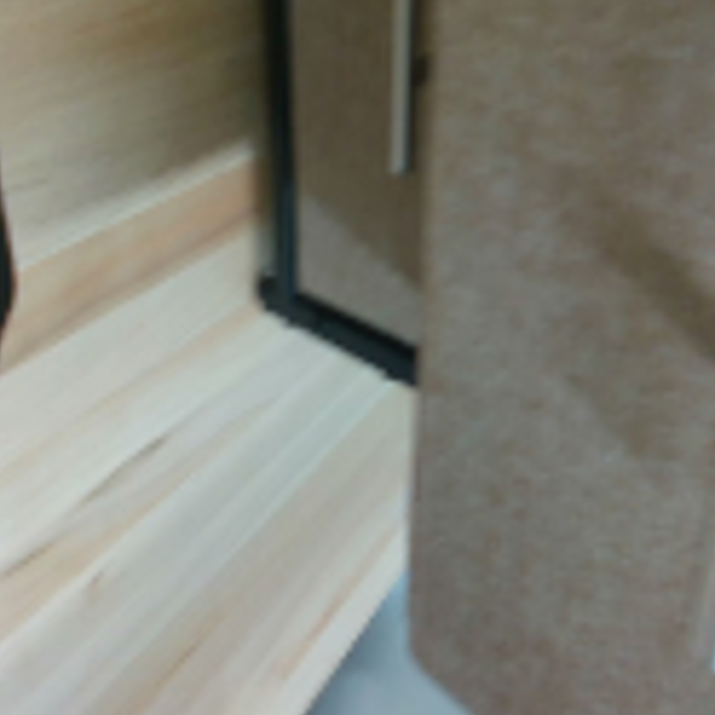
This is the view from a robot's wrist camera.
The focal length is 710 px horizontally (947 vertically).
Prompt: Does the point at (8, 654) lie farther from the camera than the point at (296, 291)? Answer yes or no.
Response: no

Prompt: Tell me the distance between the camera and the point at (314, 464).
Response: 23.8 inches

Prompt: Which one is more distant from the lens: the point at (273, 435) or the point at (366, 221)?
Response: the point at (273, 435)

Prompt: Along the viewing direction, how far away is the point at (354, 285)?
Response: 17.8 inches

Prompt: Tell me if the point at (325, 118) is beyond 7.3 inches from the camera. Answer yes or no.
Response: yes

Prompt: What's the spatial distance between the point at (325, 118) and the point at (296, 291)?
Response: 3.6 inches

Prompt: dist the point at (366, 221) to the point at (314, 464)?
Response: 8.5 inches

